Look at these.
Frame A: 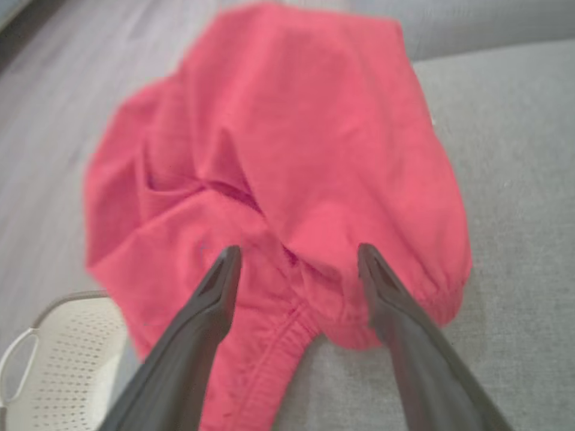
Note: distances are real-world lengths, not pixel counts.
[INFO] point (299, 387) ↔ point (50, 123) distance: 1.264 m
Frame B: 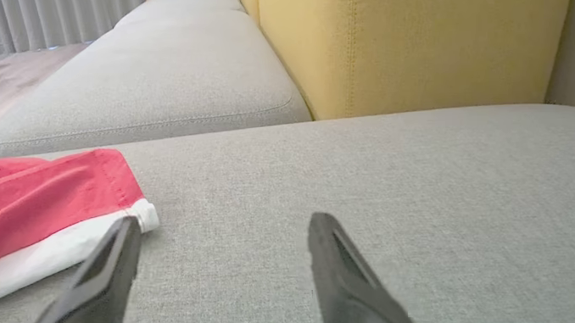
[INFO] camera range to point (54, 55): 3.087 m
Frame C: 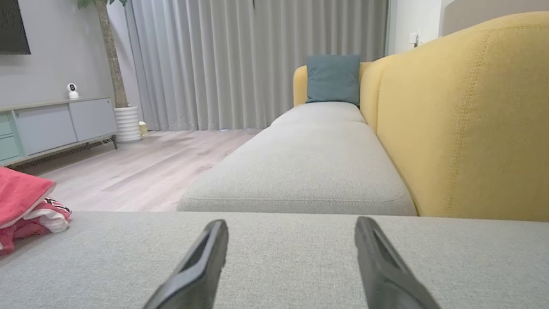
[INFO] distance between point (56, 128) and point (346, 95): 2.358 m
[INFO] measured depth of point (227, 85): 4.004 m
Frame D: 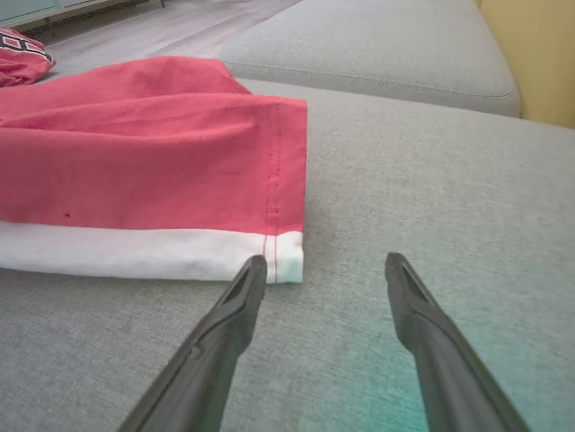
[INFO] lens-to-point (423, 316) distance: 0.074 m
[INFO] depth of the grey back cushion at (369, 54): 0.491 m
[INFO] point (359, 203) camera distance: 0.172 m
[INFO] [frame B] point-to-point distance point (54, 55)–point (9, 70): 0.405 m
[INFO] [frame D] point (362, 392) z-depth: 0.103 m
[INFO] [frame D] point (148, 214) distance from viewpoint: 0.147 m
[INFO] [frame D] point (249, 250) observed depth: 0.137 m
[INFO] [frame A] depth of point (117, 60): 1.111 m
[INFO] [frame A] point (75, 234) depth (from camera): 0.746 m
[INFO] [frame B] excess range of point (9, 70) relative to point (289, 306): 2.543 m
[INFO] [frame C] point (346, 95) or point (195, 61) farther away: point (195, 61)
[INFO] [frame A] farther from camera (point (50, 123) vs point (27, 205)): point (50, 123)
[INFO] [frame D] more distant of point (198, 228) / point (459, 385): point (198, 228)
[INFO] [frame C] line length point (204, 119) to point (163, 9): 1.308 m
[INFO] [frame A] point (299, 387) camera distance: 0.133 m
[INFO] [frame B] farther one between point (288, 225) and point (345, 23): point (345, 23)
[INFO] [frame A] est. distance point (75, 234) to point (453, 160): 0.860 m
